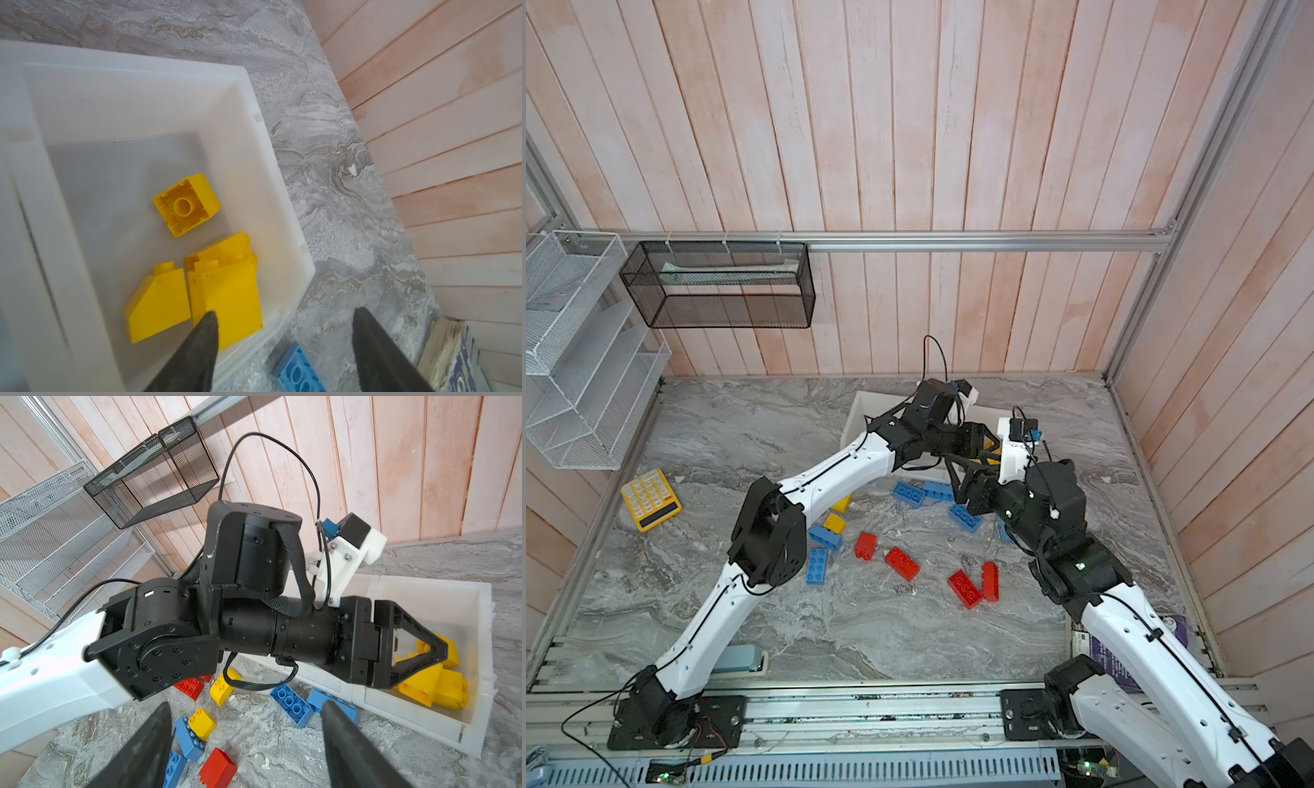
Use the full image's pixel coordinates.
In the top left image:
As shown by the wrist cam, the gripper reaches the white containers at [276, 173] in aim by moving up.
The forward offset of the white containers at [276, 173] from the gripper's fingertips along the gripper's pointing direction is 85 millimeters.
